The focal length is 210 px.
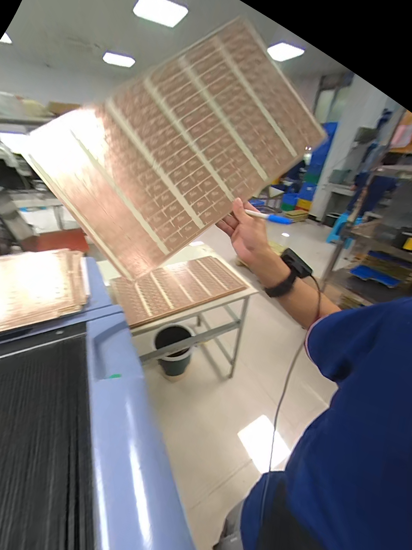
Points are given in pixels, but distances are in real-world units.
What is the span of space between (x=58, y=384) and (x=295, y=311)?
450 mm

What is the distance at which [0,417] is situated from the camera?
0.291 m

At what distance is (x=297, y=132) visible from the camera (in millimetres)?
431

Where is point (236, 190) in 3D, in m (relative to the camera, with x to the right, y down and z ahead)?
(0.060, -0.169, 0.411)

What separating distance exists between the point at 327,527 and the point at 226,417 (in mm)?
1039

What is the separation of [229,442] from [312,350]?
101.5 centimetres

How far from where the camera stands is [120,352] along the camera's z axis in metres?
0.403

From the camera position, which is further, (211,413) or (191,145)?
(211,413)

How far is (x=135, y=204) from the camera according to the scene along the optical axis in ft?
1.248

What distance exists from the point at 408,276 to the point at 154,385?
170.9 cm

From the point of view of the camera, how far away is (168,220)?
0.390 m

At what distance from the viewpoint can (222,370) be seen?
1370 mm

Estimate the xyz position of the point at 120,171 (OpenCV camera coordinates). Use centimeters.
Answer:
(-16.0, -19.3, 38.4)

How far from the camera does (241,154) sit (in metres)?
0.412

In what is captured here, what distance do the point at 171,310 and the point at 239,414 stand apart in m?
0.915

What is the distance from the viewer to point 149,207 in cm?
38.5

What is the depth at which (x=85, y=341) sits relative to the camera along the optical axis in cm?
40.3

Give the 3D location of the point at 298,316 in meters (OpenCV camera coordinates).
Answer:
(0.199, 0.089, 0.441)

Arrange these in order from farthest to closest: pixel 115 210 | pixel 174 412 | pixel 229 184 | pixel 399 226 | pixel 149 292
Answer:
pixel 399 226 > pixel 174 412 > pixel 149 292 > pixel 229 184 > pixel 115 210

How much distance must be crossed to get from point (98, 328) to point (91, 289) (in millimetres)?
132

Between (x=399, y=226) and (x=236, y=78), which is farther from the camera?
(x=399, y=226)

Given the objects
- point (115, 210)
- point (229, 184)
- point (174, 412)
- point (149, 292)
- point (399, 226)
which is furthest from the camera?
point (399, 226)

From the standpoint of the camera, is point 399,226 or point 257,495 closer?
point 257,495
